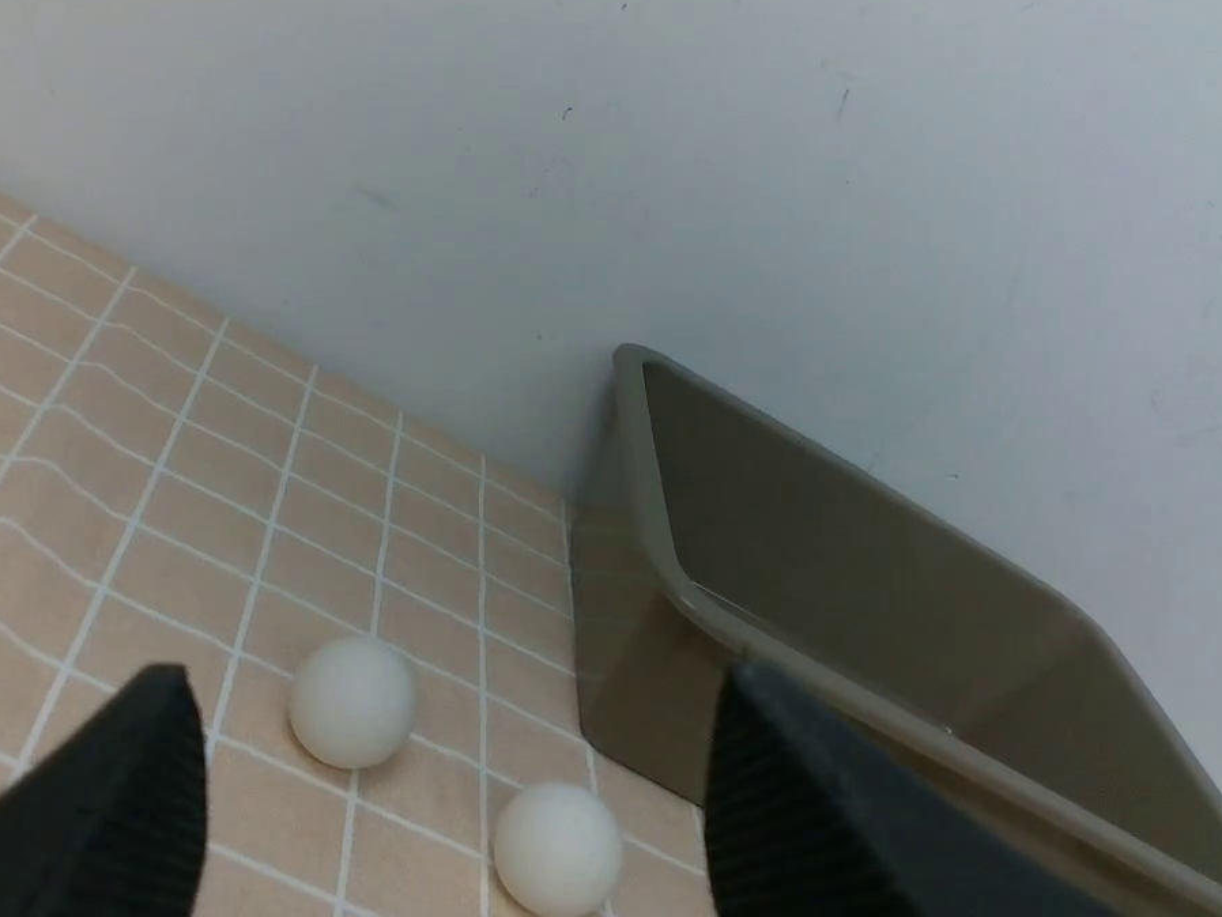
Give me the width of the printed ball seen at x=351, y=701, please. Report lengths in inches. Leave out the unit.
1.5
Tell me the distance from the camera to the printed ball seen at x=351, y=701. Report lengths in inches. Leave out the unit.
14.4
